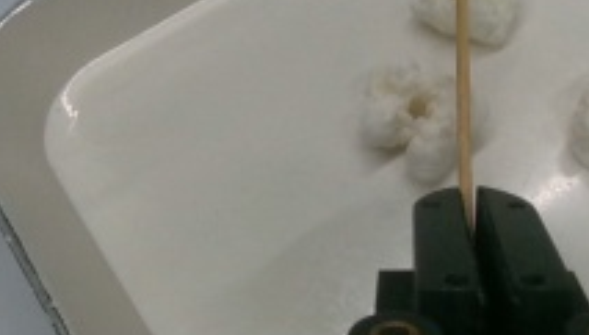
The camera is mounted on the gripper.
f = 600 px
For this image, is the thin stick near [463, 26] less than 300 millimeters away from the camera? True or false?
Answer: true
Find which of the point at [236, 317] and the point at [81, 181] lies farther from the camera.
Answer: the point at [81, 181]
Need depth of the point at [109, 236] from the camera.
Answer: approx. 133 millimeters
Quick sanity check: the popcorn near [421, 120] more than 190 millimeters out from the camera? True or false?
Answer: false
